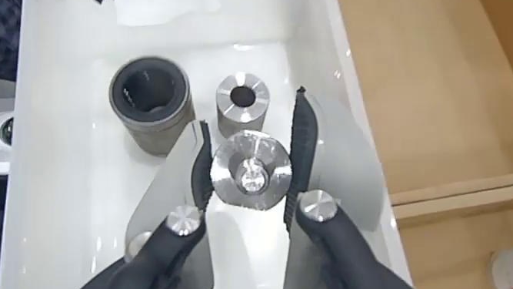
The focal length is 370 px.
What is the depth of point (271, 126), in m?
0.309
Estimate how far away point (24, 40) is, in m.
0.214
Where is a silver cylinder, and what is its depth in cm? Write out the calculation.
Location: (241, 96)
Opposite edges: (217, 105), (269, 101)
Apparent size = √((269 - 217)² + (105 - 101)²) = 52 px
Physical size ≈ 3.7 cm
Distance from the camera = focal length × physical size / apparent size = 370 × 3.7 / 52 = 26.3 cm
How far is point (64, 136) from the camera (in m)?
0.287
